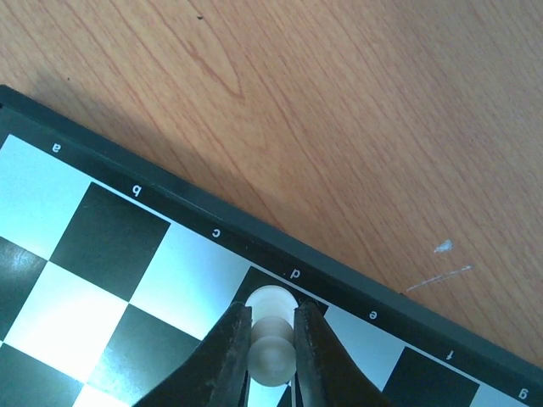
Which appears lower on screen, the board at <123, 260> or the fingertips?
the fingertips
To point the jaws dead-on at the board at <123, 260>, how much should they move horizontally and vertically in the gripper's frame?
left 5.3 centimetres and up 0.4 centimetres
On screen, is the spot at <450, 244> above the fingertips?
yes
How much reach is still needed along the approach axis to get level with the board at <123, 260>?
2.3 centimetres
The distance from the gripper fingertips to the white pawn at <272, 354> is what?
1.7 centimetres
